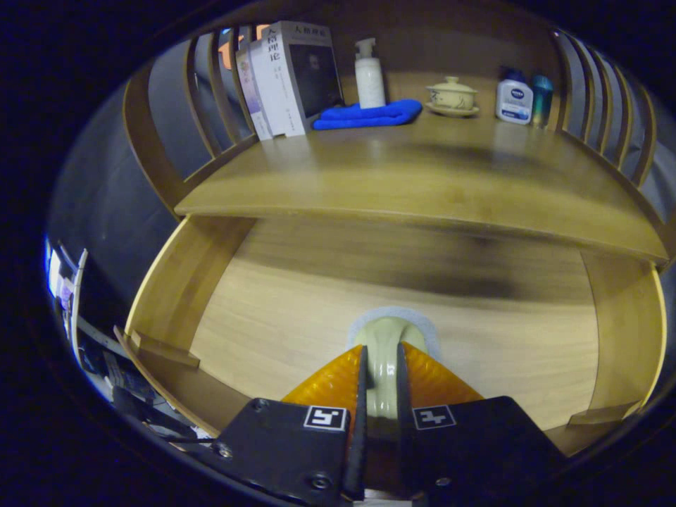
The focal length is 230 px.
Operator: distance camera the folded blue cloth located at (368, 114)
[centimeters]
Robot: 24.6
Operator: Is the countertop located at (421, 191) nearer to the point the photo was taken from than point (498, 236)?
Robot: no
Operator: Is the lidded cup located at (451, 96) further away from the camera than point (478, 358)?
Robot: yes
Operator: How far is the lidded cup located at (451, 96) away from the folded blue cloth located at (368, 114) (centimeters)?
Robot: 13.1
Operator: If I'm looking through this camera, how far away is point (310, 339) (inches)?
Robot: 8.2
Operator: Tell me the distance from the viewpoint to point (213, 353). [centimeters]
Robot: 22.0
